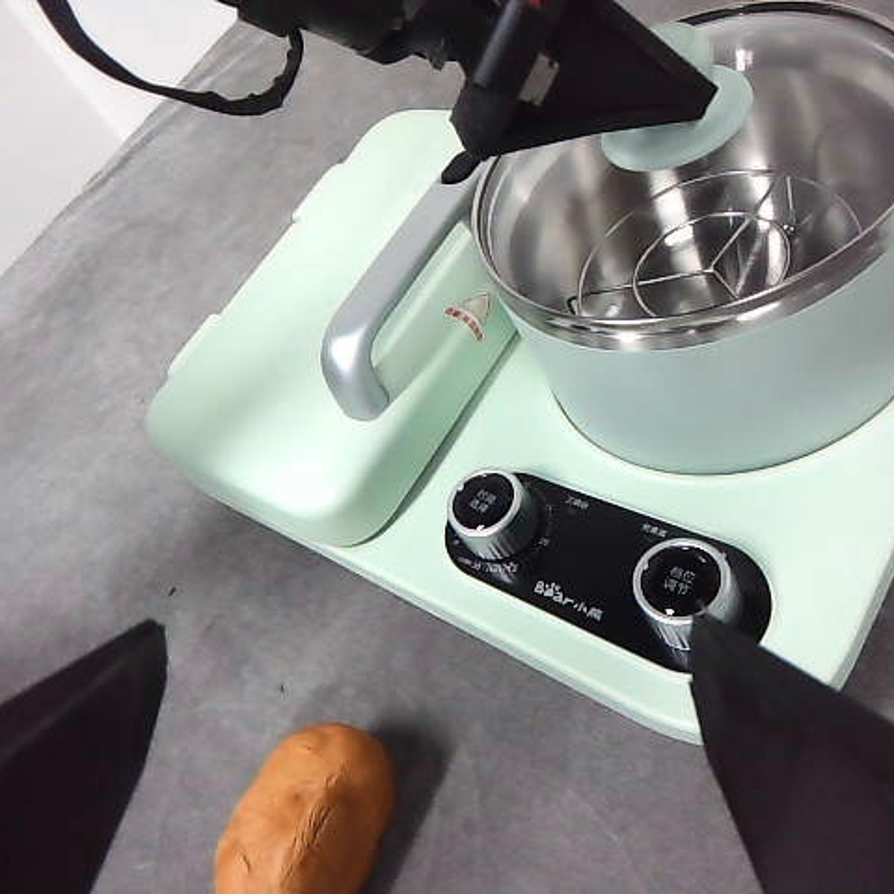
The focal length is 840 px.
<question>Would a 50 mm gap between the fingers be wide enough for the knob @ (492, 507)? (yes/no)</question>
<answer>yes</answer>
<question>Compared with the knob, is the potato on the right or the left in the picture?</question>
<answer>left</answer>
<question>For reaching the knob, does the potato go up or down in the picture?</question>
<answer>up</answer>
